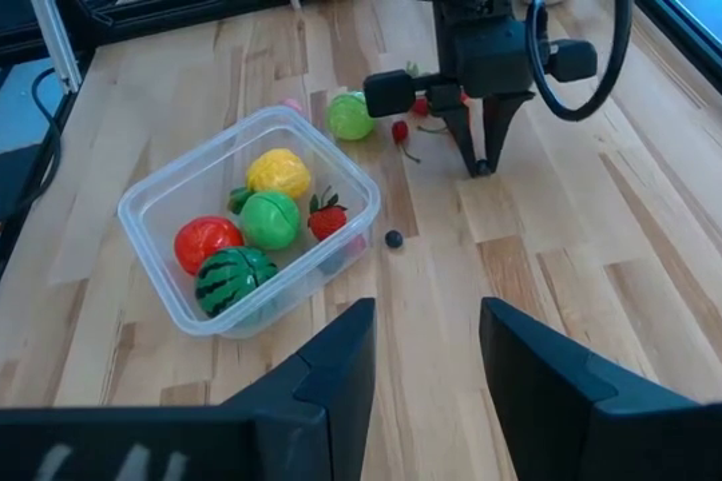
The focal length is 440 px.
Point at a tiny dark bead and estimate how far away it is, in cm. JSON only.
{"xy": [393, 239], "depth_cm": 38.1}
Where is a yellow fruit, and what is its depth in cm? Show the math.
Position in the image: (278, 173)
Endpoints: (250, 166), (310, 177)
Span in the image = sqrt((310 - 250)^2 + (177 - 166)^2) = 61 px
Real span ≈ 5.6 cm
Distance = focal length * real span / span in the image = 440 * 5.6 / 61 = 40.4 cm
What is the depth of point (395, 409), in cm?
30.7
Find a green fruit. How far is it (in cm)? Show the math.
Position in the image: (269, 211)
Endpoints: (270, 191), (270, 249)
Span in the image = 249 - 191 = 58 px
Real span ≈ 4.8 cm
Distance = focal length * real span / span in the image = 440 * 4.8 / 58 = 36.4 cm
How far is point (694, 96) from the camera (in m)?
0.442
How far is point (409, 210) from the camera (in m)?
0.405
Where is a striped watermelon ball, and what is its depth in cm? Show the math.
Position in the image: (239, 267)
Endpoints: (197, 298), (261, 252)
Span in the image = sqrt((261 - 197)^2 + (298 - 252)^2) = 79 px
Real span ≈ 5.8 cm
Distance = focal length * real span / span in the image = 440 * 5.8 / 79 = 32.3 cm
